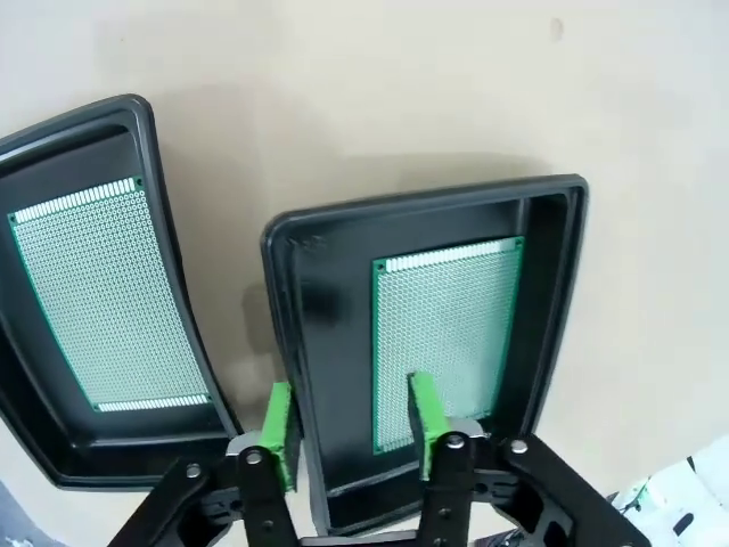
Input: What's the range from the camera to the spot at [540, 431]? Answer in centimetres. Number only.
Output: 26.0
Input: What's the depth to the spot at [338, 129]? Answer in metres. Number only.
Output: 0.153
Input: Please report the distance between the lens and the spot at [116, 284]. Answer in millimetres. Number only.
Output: 161
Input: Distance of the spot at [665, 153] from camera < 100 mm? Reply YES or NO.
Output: NO.
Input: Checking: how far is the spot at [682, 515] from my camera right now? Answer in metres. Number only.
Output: 0.524
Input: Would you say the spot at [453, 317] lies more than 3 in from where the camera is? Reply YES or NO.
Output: YES.
